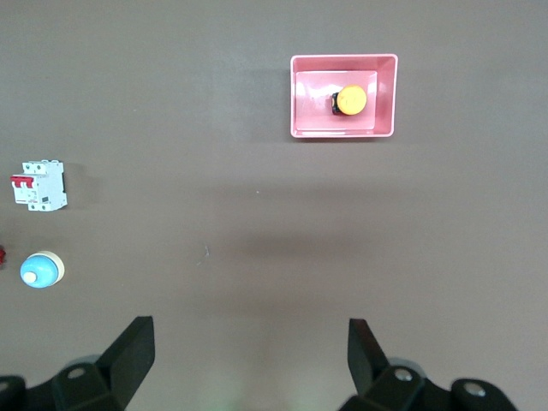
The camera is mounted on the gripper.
**Does the yellow button stretch wider than 6 centimetres?**
No

**How far away does the yellow button sit from the point where this was shot? Write numbers in words.**
Forty-four centimetres

**Tell me the distance between the camera and the pink box. Write numbers in words.**
Fifty-one centimetres

**what is distance between the yellow button at pixel (351, 98) and the pink box at pixel (318, 76)
Write numbers in words.**
Ten centimetres

